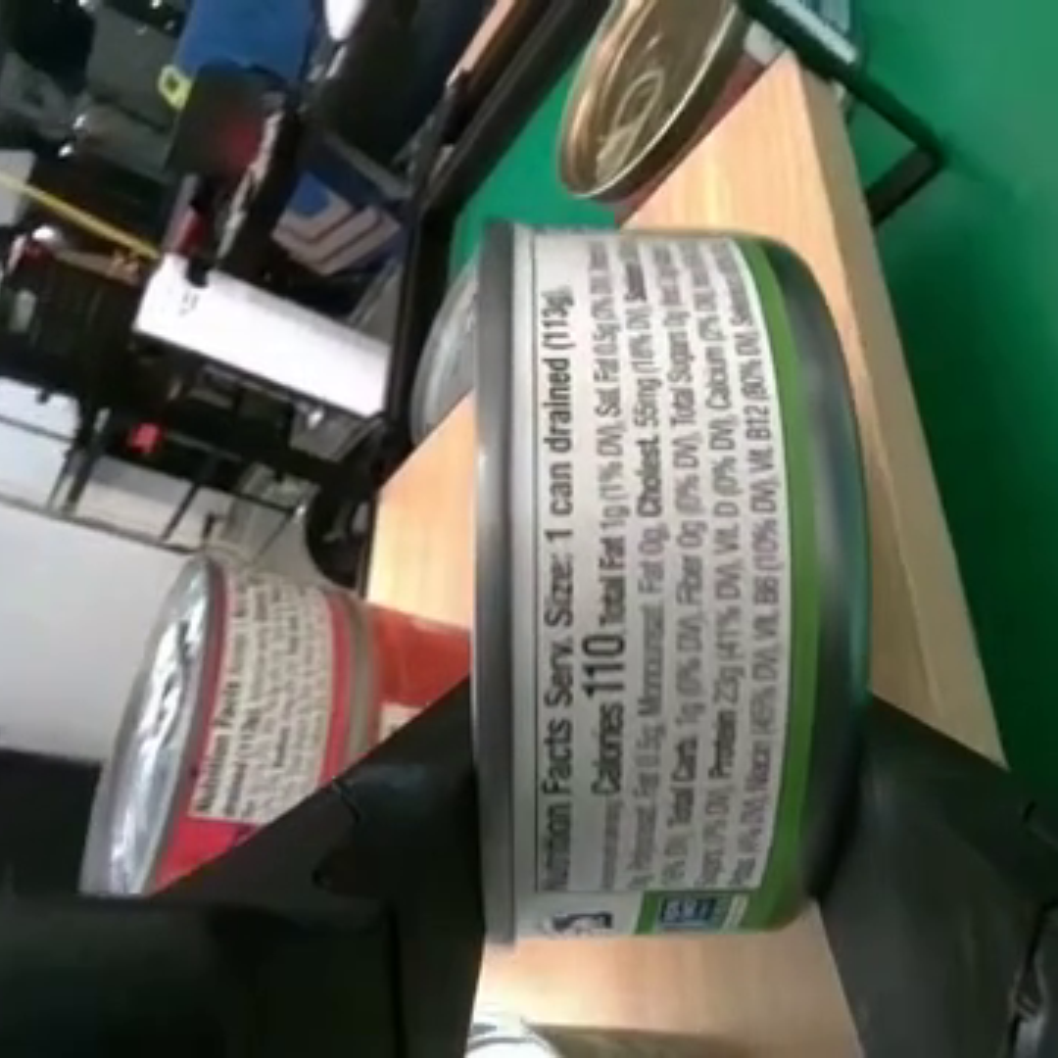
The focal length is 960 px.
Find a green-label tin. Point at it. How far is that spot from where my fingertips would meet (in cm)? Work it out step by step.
Where the fingertips would meet: pixel (664, 704), depth ≈ 11.0 cm
Green-label tin: pixel (653, 589), depth ≈ 7.9 cm
Forward = object depth - fingertip depth = 7.9 - 11.0 = -3.1 cm
Right of the fingertips ≈ -0.4 cm
Down from the fingertips ≈ -1.5 cm
Total distance = √(forward² + right² + down²) = √((-3.1)² + (-0.4)² + (-1.5)²) = 3.5 cm
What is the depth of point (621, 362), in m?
0.08
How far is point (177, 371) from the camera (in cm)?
216.1
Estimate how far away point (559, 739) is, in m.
0.08
